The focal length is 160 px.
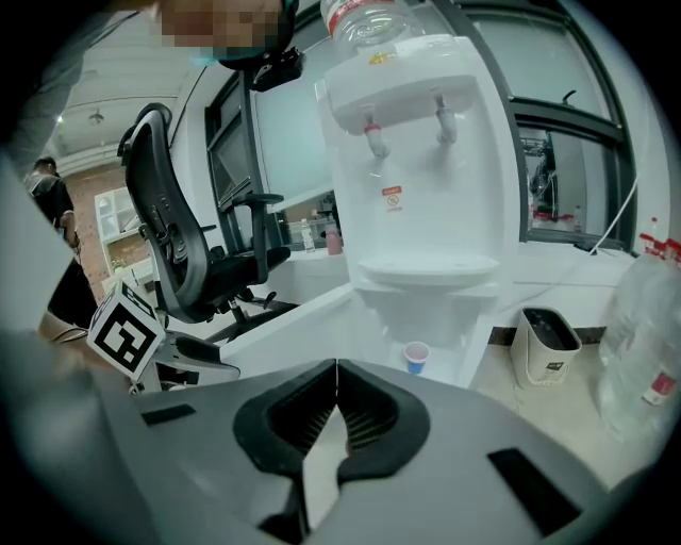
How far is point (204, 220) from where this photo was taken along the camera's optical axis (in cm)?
147.9

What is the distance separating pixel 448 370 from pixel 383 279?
1.282ft

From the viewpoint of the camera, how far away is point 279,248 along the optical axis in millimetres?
761

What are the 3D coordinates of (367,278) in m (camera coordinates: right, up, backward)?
(0.054, -0.002, -0.306)

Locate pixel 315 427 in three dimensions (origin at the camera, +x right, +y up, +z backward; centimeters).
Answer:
(-1.5, -9.7, -8.1)

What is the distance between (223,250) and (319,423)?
212.8 centimetres

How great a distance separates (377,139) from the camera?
7.55 inches

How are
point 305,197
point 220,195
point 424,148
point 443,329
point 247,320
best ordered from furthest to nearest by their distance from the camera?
point 220,195 > point 305,197 > point 247,320 > point 443,329 > point 424,148

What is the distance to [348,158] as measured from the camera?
248mm

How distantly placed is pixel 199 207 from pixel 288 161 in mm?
1260

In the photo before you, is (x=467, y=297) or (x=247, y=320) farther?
(x=247, y=320)

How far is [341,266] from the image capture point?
28.51 inches

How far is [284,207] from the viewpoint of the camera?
1180mm

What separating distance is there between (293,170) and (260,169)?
1.189 ft

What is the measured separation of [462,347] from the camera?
327 mm

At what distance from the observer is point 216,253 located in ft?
5.131

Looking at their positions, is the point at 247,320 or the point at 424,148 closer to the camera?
the point at 424,148

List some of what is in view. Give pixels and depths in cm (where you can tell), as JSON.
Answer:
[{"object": "dispenser", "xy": [415, 161], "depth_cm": 21.4}, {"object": "cup", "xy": [415, 357], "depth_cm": 42.2}, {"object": "small waste bin", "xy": [545, 342]}, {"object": "plastic bag", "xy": [638, 331]}]
